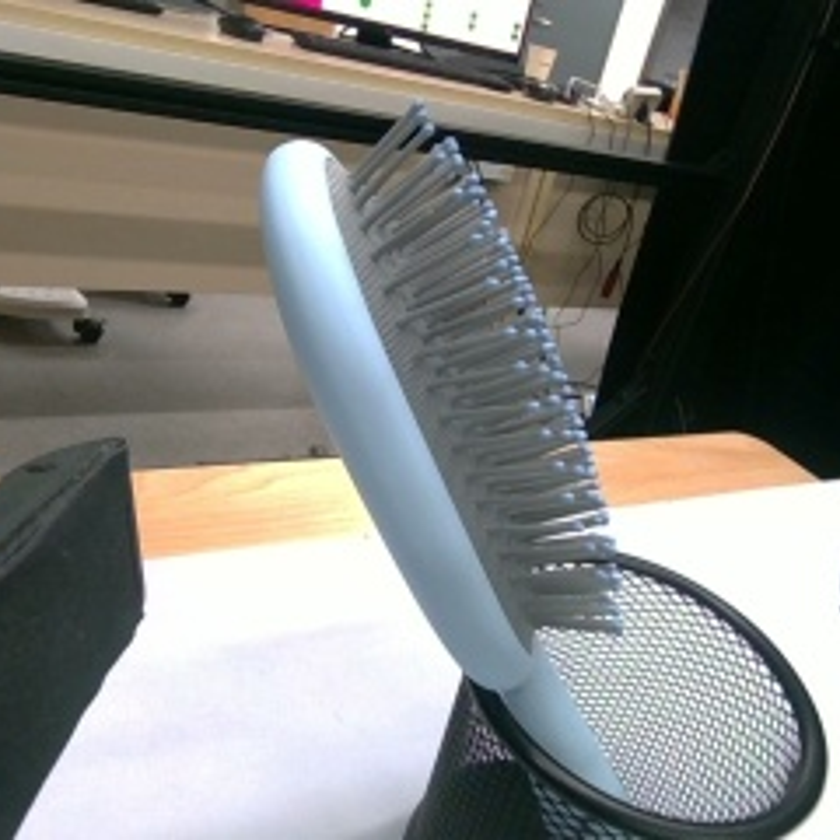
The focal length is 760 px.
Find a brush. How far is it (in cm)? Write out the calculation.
Pixel: (414, 323)
Edge pixels: (368, 506), (577, 417)
Size in pixels = sqrt((577 - 368)^2 + (506 - 417)^2) = 227 px
True size: about 4.0 cm
Distance = focal length * true size / size in pixels = 760 * 4.0 / 227 = 13.4 cm
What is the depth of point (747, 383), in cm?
148.8
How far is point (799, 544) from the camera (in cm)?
44.6
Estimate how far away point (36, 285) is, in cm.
124.9
